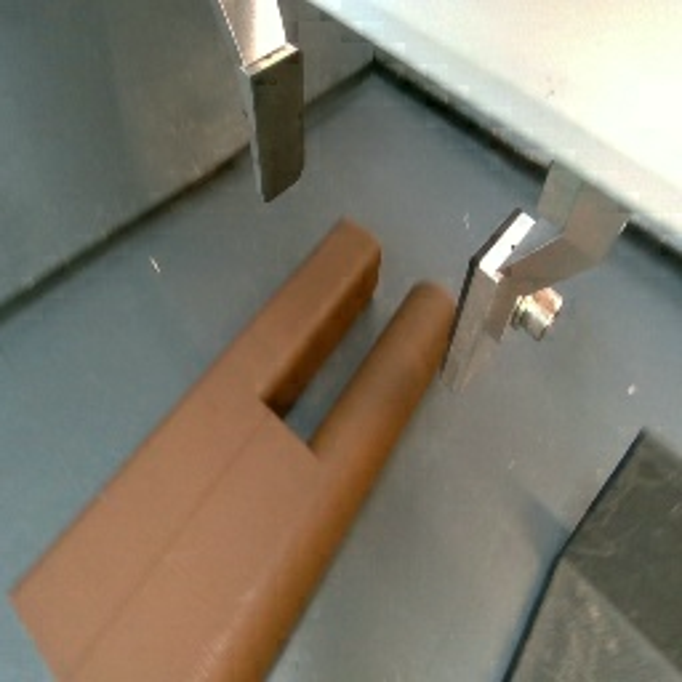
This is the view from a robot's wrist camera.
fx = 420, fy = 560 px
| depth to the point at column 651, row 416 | 17 centimeters. |
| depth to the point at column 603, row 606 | 13 centimeters. |
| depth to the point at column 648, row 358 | 19 centimeters. |
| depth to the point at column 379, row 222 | 22 centimeters. |
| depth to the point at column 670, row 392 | 18 centimeters. |
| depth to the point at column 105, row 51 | 19 centimeters. |
